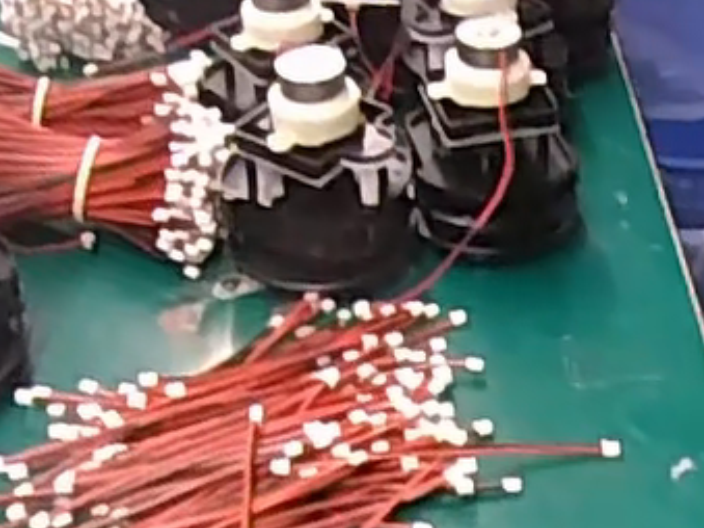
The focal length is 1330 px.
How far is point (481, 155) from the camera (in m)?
0.47
